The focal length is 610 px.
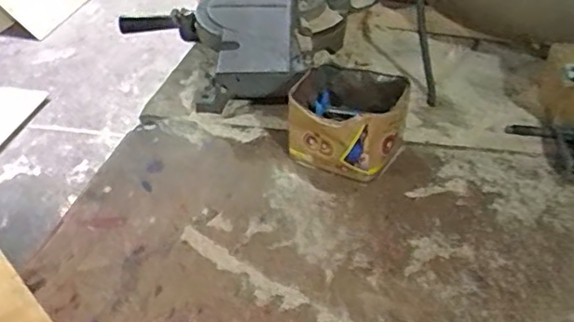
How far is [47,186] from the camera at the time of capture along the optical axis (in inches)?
70.71

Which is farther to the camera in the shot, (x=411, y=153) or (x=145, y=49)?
(x=145, y=49)

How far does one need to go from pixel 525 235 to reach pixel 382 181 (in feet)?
0.505

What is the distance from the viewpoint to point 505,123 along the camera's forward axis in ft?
2.398

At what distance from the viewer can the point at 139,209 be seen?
2.123 feet

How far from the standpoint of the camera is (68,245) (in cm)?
61.2

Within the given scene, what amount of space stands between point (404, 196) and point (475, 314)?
0.527ft

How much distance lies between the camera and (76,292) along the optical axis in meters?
0.558

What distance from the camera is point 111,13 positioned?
262.9cm

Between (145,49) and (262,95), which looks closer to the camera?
(262,95)

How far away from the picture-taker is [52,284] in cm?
56.8

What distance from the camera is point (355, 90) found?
0.712 metres

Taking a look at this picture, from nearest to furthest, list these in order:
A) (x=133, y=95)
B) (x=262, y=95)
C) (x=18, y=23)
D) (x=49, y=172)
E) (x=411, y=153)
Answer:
(x=411, y=153), (x=262, y=95), (x=49, y=172), (x=133, y=95), (x=18, y=23)

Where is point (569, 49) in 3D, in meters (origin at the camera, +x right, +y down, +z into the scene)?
(0.358, -0.141, 0.776)

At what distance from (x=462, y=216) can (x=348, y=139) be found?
0.140 meters

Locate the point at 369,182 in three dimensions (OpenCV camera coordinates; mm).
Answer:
(89, 24, 659)

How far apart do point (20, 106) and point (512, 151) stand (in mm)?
1988

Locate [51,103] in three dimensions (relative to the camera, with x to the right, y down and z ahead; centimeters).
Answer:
(-84.3, -20.5, 215.8)

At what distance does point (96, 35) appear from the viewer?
2437mm

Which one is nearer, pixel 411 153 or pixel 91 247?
pixel 91 247

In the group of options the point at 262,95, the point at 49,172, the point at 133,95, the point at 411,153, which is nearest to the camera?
the point at 411,153

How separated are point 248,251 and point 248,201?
70 millimetres

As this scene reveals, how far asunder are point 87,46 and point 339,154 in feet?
6.472
